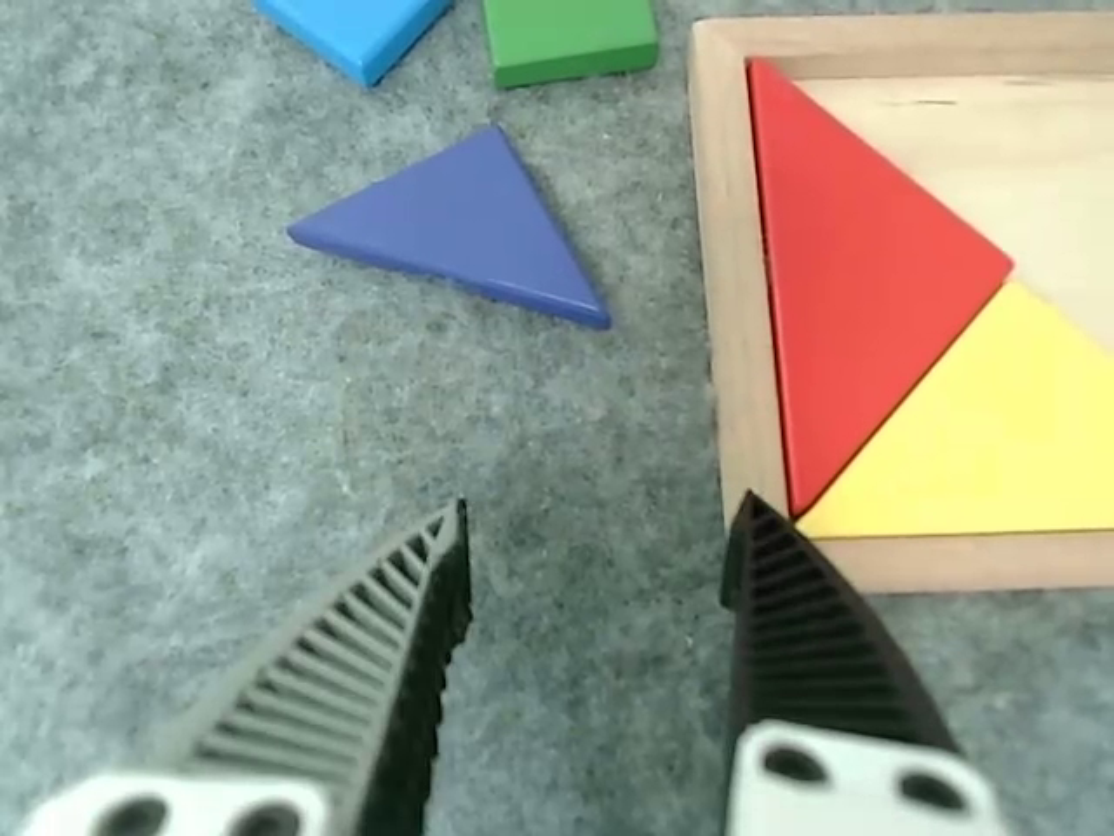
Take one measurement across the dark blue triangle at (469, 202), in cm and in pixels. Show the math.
Real span ≈ 2.7 cm
Edges: (448, 280), (491, 125)
Span in the image = sqrt((491 - 448)^2 + (280 - 125)^2) = 161 px
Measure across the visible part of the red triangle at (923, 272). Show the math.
Real span ≈ 4.2 cm
Edges: (769, 287), (1012, 264)
Span in the image = sqrt((1012 - 769)^2 + (287 - 264)^2) = 244 px
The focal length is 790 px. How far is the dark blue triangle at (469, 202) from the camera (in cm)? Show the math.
Distance = focal length * real span / span in the image = 790 * 2.7 / 161 = 13.2 cm
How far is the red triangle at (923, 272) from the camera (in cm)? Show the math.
Distance = focal length * real span / span in the image = 790 * 4.2 / 244 = 13.6 cm
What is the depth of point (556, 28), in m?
0.138
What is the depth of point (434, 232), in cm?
12.8
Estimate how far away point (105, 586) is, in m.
0.127
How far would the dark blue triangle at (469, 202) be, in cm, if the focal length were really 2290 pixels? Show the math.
Distance = focal length * real span / span in the image = 2290 * 2.7 / 161 = 38.4 cm
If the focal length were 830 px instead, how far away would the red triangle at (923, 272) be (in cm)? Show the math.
Distance = focal length * real span / span in the image = 830 * 4.2 / 244 = 14.3 cm
